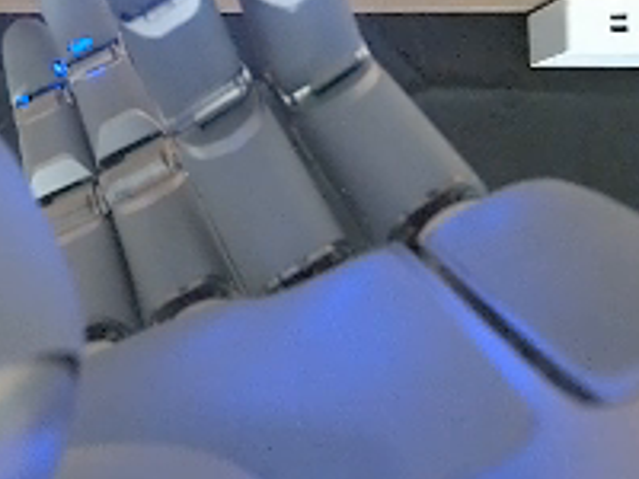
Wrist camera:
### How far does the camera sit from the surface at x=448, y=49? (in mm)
651

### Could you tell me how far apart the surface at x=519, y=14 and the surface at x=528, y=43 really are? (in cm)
2.5

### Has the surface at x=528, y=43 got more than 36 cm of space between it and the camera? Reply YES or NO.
YES

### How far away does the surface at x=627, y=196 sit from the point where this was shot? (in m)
0.670

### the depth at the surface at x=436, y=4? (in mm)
611

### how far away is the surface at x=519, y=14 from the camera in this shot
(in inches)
25.9

